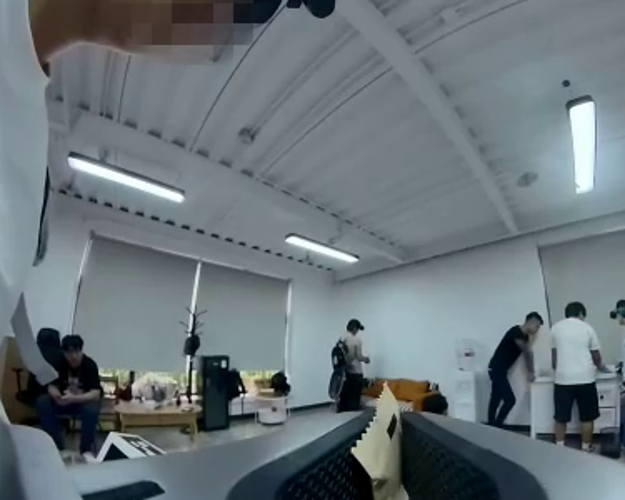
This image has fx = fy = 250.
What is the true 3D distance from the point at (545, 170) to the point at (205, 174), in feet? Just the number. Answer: 11.1
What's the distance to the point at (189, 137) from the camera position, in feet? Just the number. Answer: 7.4
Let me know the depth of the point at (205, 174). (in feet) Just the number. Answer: 8.3
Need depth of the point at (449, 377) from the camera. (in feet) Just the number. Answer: 9.6
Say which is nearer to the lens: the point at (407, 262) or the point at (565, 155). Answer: point at (565, 155)
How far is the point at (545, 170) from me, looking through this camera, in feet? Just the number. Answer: 5.9
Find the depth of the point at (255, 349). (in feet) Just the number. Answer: 14.1
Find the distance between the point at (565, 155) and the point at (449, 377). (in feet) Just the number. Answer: 10.5
